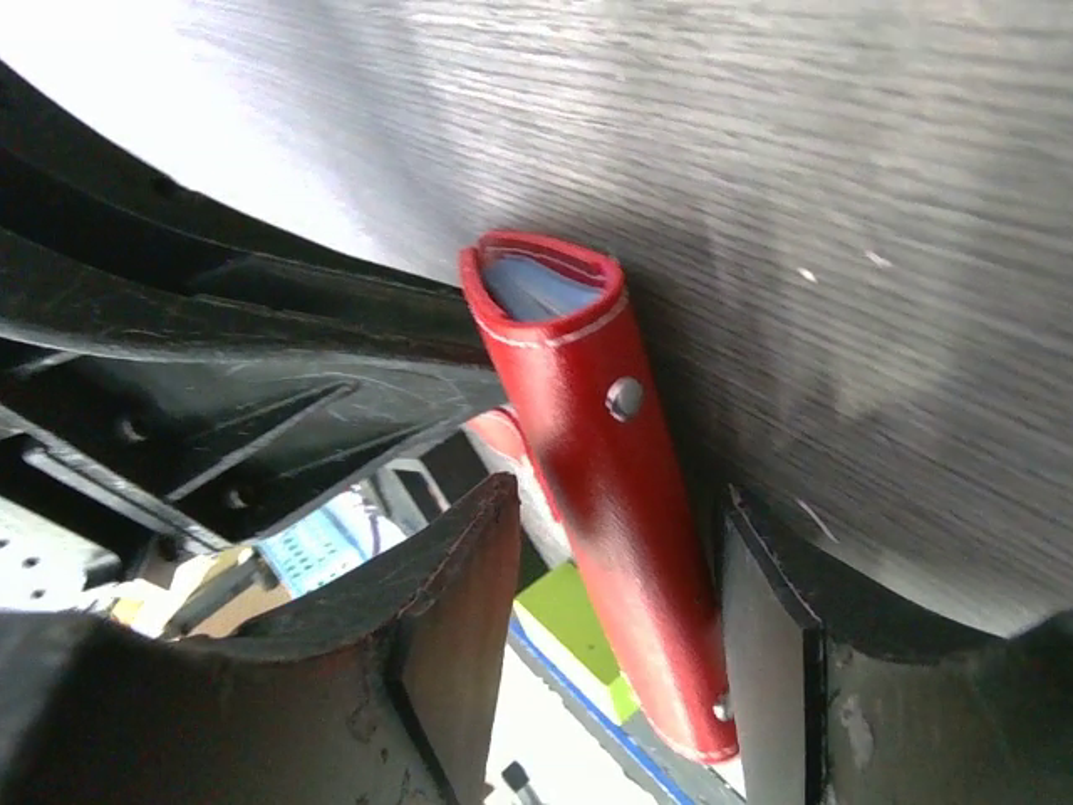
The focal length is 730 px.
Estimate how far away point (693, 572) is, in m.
0.141
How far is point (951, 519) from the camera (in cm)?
10.9
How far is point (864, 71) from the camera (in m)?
0.081
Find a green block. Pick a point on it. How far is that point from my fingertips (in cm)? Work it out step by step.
Where the fingertips would meet: at (616, 487), depth: about 14.9 cm
Green block: at (560, 624), depth: about 24.2 cm
Ahead = object depth - fingertip depth = 24.2 - 14.9 = 9.3 cm
Right of the fingertips: about -2.1 cm
Down from the fingertips: about 5.7 cm
Distance = sqrt(ahead^2 + right^2 + down^2) = sqrt(9.3^2 + (-2.1)^2 + 5.7^2) = 11.1 cm
